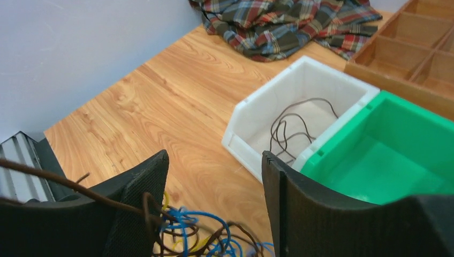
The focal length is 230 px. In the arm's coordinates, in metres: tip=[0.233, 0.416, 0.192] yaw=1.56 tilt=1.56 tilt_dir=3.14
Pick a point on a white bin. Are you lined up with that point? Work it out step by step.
White bin: at (309, 80)
Going straight down, the gripper lands at: (248, 234)
Gap right in the image ≈ 0.115 m
Gap up in the image ≈ 0.206 m
Image right, in the arm's axes = (cos(yaw), sin(yaw)) = (cos(1.56), sin(1.56)) = (0.011, 1.000)
Image up, in the arm's axes = (-sin(yaw), cos(yaw)) = (-1.000, 0.011)
Move = gap right × image right + gap up × image up = 0.115 × (0.011, 1.000) + 0.206 × (-1.000, 0.011) = (-0.205, 0.117) m
Goal = tip + move = (0.233, 0.416) + (-0.205, 0.117) = (0.028, 0.533) m
Distance to move = √((-0.205)² + 0.117²) = 0.236 m
Lined up (within 0.02 m)? 0.236 ≥ 0.02, so no
